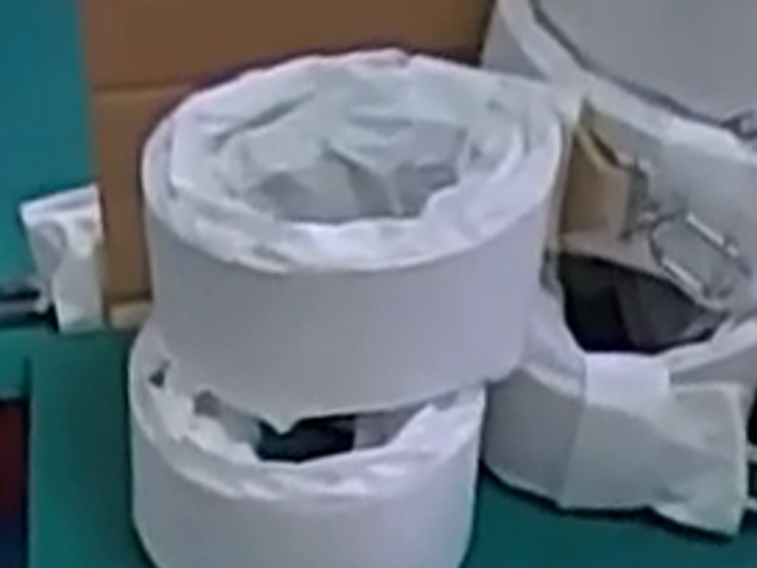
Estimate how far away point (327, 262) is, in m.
0.48
